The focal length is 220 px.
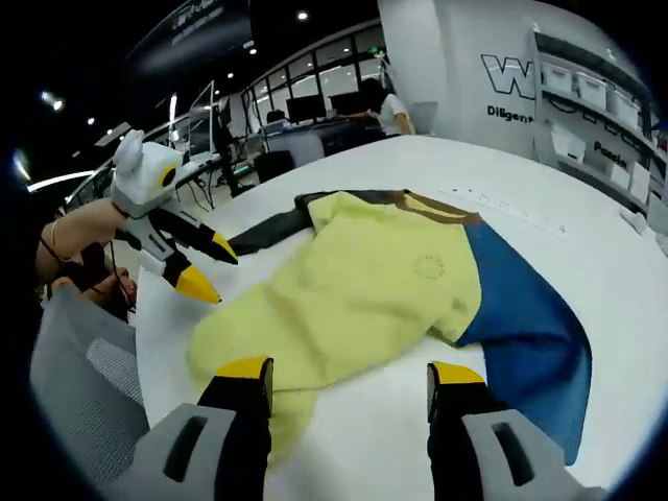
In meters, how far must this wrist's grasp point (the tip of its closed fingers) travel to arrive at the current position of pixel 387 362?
0.044

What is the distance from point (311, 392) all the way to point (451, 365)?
0.106 m

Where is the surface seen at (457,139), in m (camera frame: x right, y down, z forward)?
(1.281, -1.408, 2.018)

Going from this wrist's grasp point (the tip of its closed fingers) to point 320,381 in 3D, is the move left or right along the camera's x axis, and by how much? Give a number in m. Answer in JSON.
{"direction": "left", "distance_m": 0.030}

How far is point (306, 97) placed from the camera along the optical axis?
7.182ft

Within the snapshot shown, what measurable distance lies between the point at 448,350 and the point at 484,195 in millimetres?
335

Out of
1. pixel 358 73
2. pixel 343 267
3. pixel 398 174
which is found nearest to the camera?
pixel 343 267

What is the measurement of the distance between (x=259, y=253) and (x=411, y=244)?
8.32 inches

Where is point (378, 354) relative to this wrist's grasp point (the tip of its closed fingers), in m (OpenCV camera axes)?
(0.014, 0.017, 0.032)

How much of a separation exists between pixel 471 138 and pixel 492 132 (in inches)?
10.86

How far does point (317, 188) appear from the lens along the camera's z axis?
467 mm

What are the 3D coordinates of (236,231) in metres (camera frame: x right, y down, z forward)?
(-0.206, -0.057, 0.375)

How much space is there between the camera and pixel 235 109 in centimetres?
442.7

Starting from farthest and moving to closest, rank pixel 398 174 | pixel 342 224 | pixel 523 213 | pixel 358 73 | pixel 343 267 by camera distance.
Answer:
pixel 358 73, pixel 398 174, pixel 523 213, pixel 342 224, pixel 343 267

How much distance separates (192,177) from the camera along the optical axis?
473mm

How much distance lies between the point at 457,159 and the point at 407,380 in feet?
2.093

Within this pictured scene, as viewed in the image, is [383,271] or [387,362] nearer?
[387,362]

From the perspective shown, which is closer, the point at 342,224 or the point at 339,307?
the point at 339,307

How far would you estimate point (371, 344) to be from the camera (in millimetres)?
163

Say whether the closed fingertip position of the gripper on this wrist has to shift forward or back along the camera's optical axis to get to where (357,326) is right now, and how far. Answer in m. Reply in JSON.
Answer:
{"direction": "forward", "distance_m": 0.042}

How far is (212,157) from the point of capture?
1.606ft

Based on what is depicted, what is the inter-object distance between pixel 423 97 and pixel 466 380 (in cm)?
253.5

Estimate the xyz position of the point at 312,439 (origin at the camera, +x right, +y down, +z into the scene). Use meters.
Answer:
(-0.024, 0.126, 0.117)

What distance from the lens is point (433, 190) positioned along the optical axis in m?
0.385

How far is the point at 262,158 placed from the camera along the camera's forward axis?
2316 mm

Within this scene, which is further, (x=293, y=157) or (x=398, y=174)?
(x=293, y=157)

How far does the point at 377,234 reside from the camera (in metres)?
0.289
